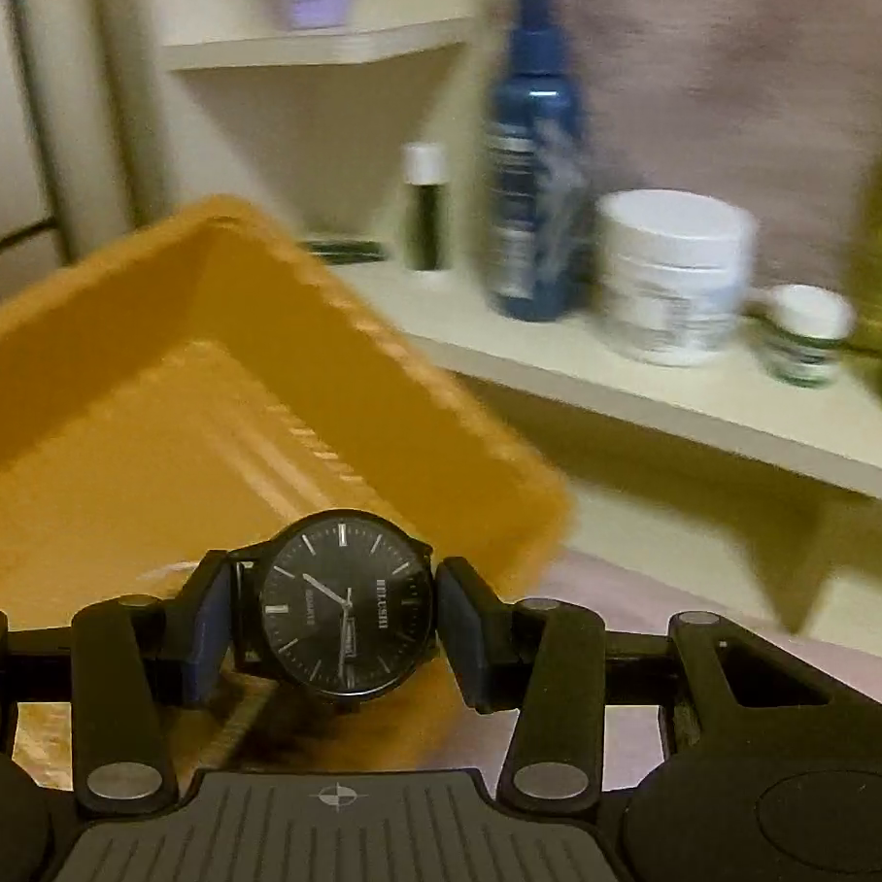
Query: Tell me how wide the black wristwatch is.
[a] 7.8 cm [b] 3.0 cm [c] 4.8 cm
Result: b
Query: How far from the camera would you say the black wristwatch is?
[a] 11.8 cm [b] 5.9 cm
Result: a
